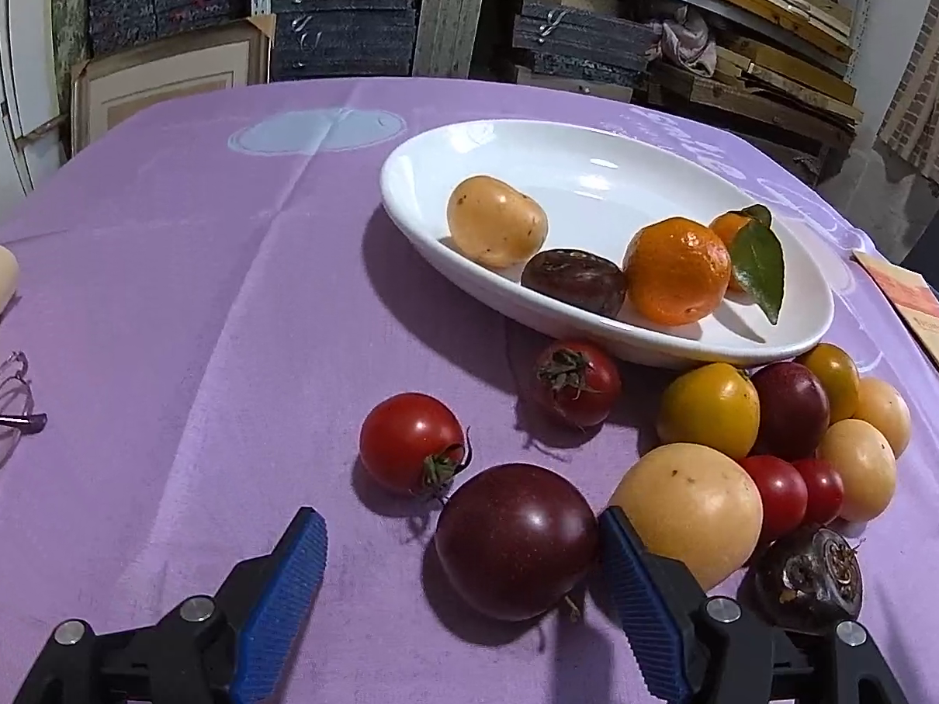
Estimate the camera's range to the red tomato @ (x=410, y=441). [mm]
About 127 millimetres.
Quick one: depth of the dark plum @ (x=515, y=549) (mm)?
I'd estimate 103 millimetres.
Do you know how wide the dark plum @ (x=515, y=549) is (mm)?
That'd be about 39 millimetres.
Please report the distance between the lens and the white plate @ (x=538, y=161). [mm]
Roughly 304 millimetres from the viewpoint.
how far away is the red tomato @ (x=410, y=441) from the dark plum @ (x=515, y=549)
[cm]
Somewhere around 4.2 centimetres.
